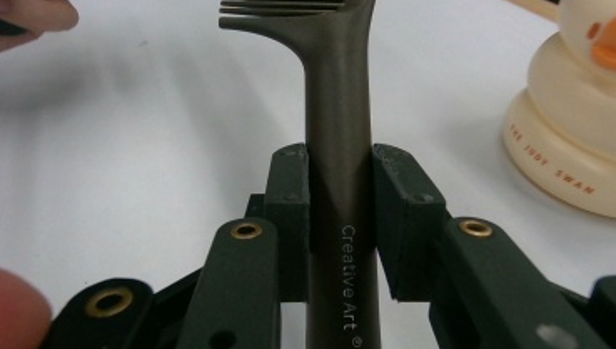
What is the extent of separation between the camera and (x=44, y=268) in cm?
15.8

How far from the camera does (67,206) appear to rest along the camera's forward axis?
0.182 m

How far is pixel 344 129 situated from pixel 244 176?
0.118 meters

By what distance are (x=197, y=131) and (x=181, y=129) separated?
0.010m

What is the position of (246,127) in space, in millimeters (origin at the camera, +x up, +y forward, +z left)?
(29, 228, 38)

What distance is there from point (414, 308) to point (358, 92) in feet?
0.325

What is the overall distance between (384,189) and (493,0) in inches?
15.83

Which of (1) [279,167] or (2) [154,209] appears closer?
(1) [279,167]

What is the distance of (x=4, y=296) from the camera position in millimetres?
48

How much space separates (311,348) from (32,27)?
221 mm

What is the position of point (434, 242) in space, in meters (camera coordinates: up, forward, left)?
(-0.014, 0.073, -0.026)

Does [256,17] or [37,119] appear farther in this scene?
[37,119]

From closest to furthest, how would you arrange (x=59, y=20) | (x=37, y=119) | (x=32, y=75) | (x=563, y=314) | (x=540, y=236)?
1. (x=563, y=314)
2. (x=540, y=236)
3. (x=59, y=20)
4. (x=37, y=119)
5. (x=32, y=75)

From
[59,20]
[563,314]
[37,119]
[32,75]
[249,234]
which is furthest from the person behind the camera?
[32,75]

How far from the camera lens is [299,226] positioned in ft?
0.237

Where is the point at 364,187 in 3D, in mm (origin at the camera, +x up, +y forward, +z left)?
(-3, 89, -14)

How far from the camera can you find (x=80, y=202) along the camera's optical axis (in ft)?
0.603

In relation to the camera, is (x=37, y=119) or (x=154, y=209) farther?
(x=37, y=119)

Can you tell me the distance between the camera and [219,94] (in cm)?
25.3

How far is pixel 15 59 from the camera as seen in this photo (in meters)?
0.278

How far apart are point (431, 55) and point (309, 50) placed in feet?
0.774

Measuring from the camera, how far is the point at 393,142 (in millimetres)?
221

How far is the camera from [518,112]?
200 mm
